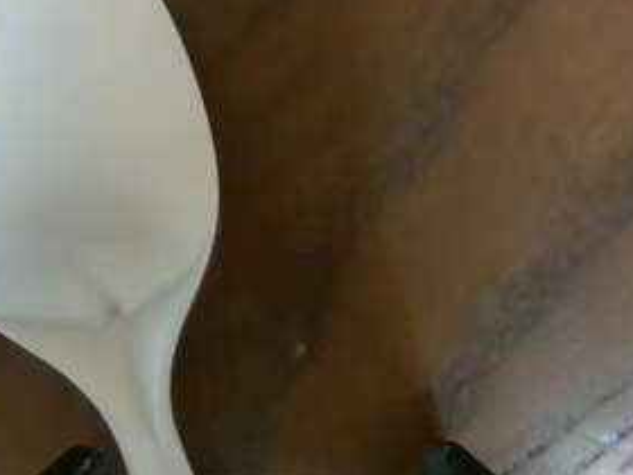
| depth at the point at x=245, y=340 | 10 cm |
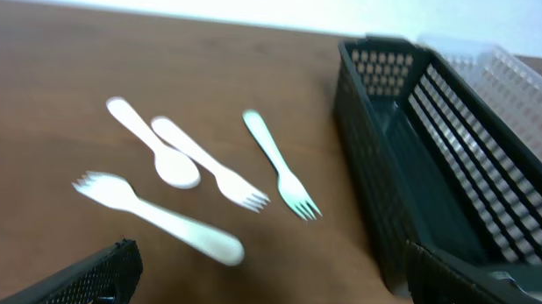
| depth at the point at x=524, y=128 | 34 cm |
